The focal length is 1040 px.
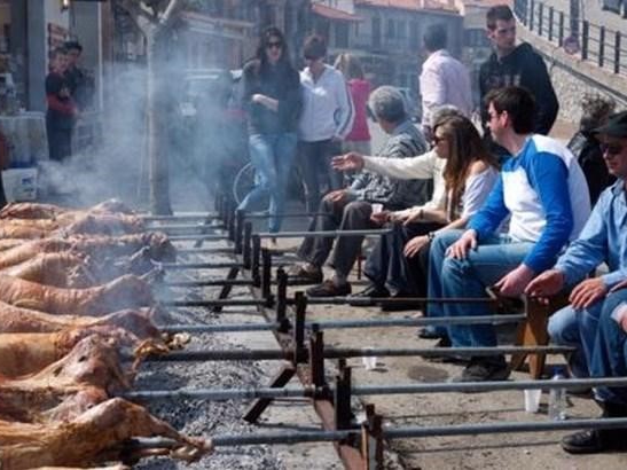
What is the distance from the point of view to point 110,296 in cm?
491

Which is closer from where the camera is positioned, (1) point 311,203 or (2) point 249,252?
(2) point 249,252

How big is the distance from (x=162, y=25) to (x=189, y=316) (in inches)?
200

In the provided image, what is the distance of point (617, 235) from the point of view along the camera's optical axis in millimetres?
5214

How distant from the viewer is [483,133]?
27.2 feet

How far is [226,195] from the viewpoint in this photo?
28.9 feet

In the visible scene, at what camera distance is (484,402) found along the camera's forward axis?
5750mm

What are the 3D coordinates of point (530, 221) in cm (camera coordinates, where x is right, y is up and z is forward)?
(124, 8, 597)

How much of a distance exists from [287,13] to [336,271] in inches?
1927

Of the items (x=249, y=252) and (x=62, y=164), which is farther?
(x=62, y=164)

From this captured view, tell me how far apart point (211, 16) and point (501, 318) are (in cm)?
3670

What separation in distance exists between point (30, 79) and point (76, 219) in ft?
39.3

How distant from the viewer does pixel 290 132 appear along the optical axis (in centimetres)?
1007

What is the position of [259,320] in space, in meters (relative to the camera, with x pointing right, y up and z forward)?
(-0.38, -0.60, 7.31)

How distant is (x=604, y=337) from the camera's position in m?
4.81

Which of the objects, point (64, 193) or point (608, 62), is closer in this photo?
point (64, 193)

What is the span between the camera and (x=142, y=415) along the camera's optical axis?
3.34 metres

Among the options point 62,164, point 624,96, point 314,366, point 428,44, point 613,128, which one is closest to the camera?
point 314,366

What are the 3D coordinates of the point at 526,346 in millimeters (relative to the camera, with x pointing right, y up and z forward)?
(1112, -583, 5432)

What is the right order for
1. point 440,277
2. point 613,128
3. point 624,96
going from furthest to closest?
point 624,96 > point 440,277 > point 613,128

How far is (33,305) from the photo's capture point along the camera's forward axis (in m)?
4.80

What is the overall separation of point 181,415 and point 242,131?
8901mm

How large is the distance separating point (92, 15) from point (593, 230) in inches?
789
